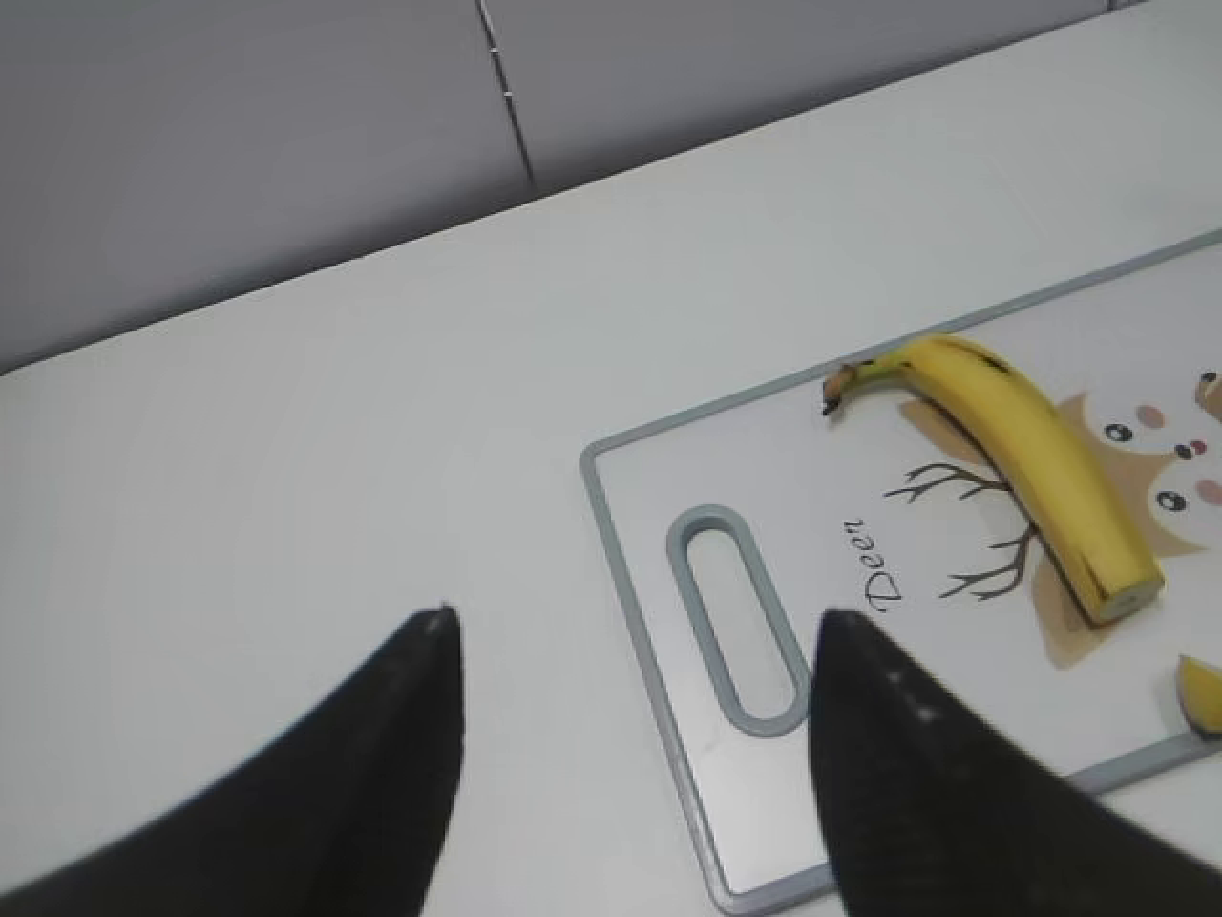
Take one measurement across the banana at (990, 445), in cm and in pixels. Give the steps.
Actual size ≈ 15.6 cm
Opposite edges: (877, 357), (1164, 580)
Apparent size = √((1164 - 877)² + (580 - 357)²) = 363 px
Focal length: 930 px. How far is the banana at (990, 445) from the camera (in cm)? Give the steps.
Distance = focal length · actual size / apparent size = 930 · 15.6 / 363 = 40.0 cm
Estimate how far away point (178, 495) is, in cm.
53.0
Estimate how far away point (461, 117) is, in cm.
59.5
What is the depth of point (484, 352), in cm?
54.8
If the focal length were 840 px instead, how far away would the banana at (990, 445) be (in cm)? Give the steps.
Distance = focal length · actual size / apparent size = 840 · 15.6 / 363 = 36.1 cm
